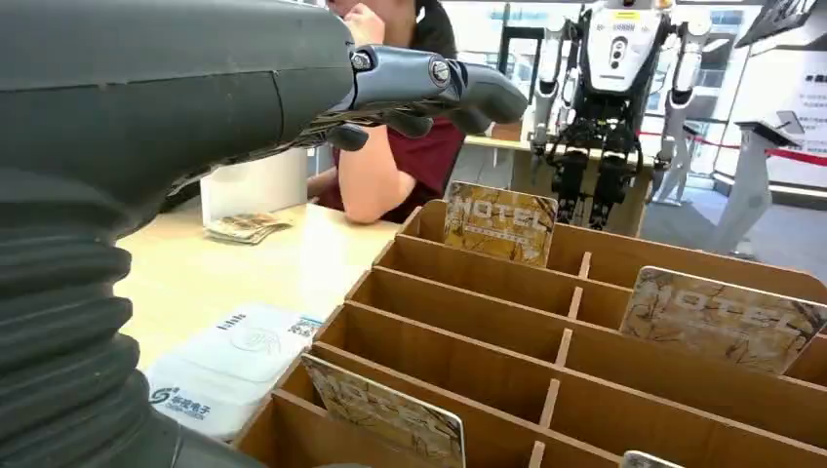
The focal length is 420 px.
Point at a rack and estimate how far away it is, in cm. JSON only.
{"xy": [518, 331], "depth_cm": 20.6}
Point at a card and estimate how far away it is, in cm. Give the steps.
Pixel: (497, 219)
Opposite edges: (447, 213), (551, 233)
Span in the image = √((551 - 447)² + (233 - 213)²) = 106 px
True span ≈ 5.9 cm
Distance = focal length × true span / span in the image = 420 × 5.9 / 106 = 23.4 cm
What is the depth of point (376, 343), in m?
0.211
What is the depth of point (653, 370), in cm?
18.3
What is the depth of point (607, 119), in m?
2.322
